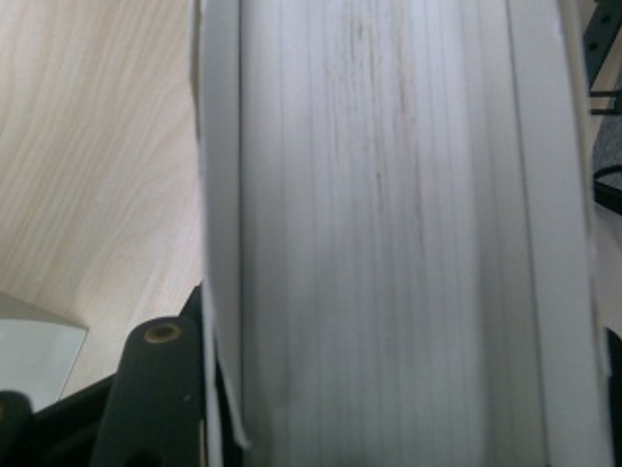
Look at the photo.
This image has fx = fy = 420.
[INFO] real distance the point at [109, 333] to the point at [84, 300] (cm): 2.6
[INFO] Euclidean distance the point at [121, 45] to the point at [621, 283] (cm): 41.2
[INFO] the point at [607, 123] distance from viewpoint (cm): 105.2
[INFO] the point at [121, 45] depth (from camera) (cm): 27.2
